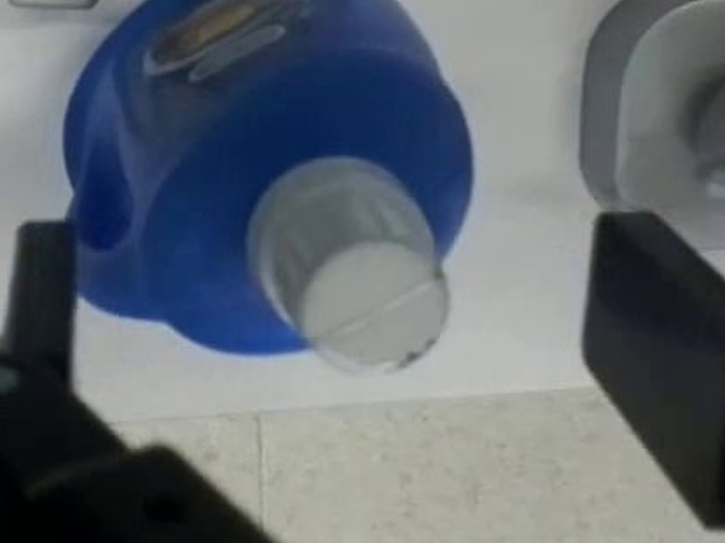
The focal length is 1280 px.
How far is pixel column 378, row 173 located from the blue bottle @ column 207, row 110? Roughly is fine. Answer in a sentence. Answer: The direct distance between pixel column 378, row 173 and the blue bottle @ column 207, row 110 works out to 1 inch.
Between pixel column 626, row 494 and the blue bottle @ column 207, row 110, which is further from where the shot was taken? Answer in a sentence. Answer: Between the blue bottle @ column 207, row 110 and pixel column 626, row 494, the object deeper in the scene is pixel column 626, row 494.
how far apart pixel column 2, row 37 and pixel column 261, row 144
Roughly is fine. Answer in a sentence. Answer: From pixel column 2, row 37 to pixel column 261, row 144 it is 4 inches.
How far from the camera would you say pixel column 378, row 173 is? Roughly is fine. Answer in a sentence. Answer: Relative to the camera, pixel column 378, row 173 sits at a depth of 7 inches.
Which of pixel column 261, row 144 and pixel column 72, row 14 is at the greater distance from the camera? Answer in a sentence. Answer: Measured from the camera, the farther of pixel column 261, row 144 and pixel column 72, row 14 is pixel column 72, row 14.
